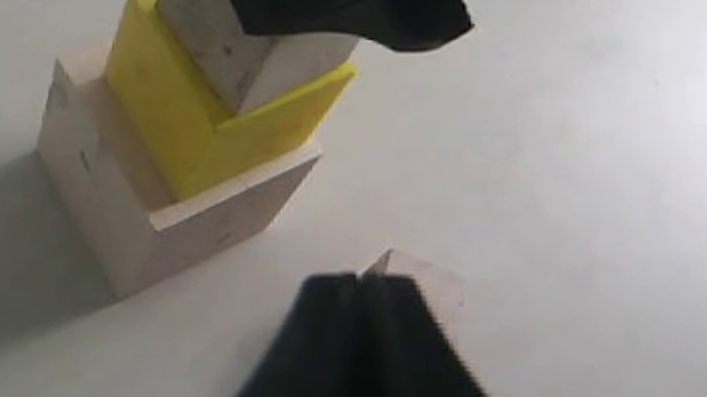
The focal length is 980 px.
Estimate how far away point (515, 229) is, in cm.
51.6
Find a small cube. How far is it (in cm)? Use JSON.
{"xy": [147, 235], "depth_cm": 37.0}
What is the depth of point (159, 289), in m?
0.432
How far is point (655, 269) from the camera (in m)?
0.537
